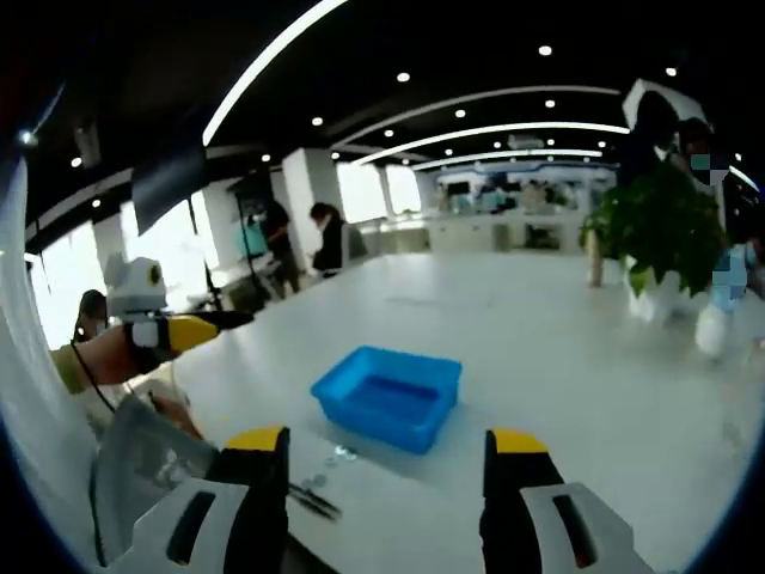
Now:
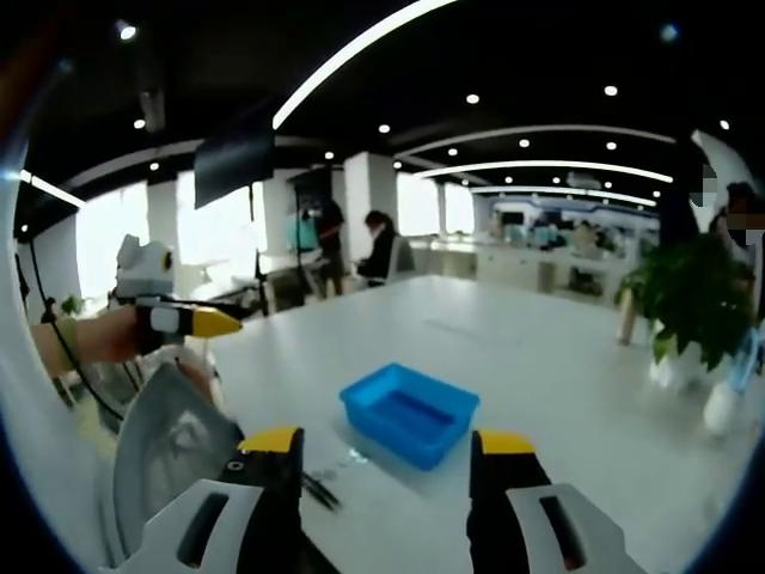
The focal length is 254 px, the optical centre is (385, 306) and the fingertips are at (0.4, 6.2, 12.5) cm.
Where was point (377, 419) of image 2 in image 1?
[356, 409]
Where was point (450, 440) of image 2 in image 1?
[439, 417]
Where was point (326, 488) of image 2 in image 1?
[319, 495]
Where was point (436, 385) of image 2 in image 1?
[413, 360]
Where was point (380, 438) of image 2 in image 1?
[364, 429]
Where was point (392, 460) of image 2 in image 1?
[382, 451]
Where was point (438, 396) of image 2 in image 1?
[416, 372]
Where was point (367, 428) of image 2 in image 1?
[348, 421]
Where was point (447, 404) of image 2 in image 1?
[428, 378]
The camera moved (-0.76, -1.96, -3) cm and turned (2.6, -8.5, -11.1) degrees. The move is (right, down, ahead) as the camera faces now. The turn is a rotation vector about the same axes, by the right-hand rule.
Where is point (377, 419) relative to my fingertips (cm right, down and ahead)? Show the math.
Same point in image 1: (356, 409)
Lens distortion: small
Corrected for the turn = (356, 409) rotated by (-2.6, 8.5, 11.1) degrees = (373, 417)
Disparity in x = 373 - 377 = -4 px, too small to triangulate
Depth by eye ~ 30.2 cm
Right of the camera ~ -1.1 cm
Down from the camera ~ 14.4 cm
From the fingertips = (right, down, depth) - fingertips = (-1.1, 14.4, 30.2) - (0.4, 6.2, 12.5) = (-1.5, 8.2, 17.7) cm
If I closed now, would that point be between the fingertips? no
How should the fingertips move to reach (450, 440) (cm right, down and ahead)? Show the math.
Same point in image 1: (439, 417)
Lens distortion: too large to triangulate
Depth by eye ~ 27.0 cm
Right of the camera ~ 7.8 cm
Down from the camera ~ 16.2 cm
From the fingertips = (right, down, depth) - fingertips = (7.8, 16.2, 27.0) - (0.4, 6.2, 12.5) = (7.4, 10.0, 14.5) cm
If I closed now, would that point be between the fingertips? no
